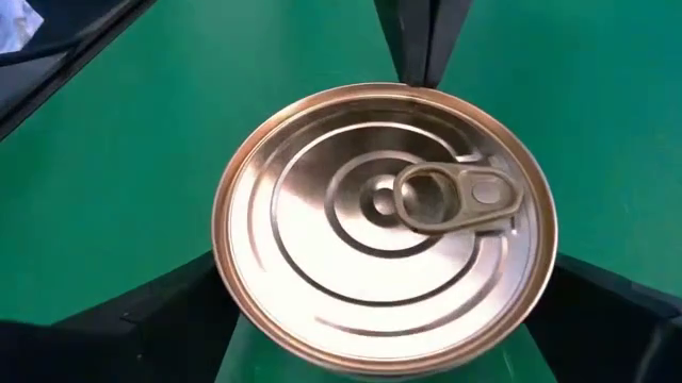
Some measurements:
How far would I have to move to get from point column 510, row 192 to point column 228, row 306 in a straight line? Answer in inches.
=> 3 in.
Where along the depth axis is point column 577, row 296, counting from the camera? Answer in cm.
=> 8 cm.
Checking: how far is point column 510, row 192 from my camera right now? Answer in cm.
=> 9 cm.
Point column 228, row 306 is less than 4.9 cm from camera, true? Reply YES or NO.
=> NO.
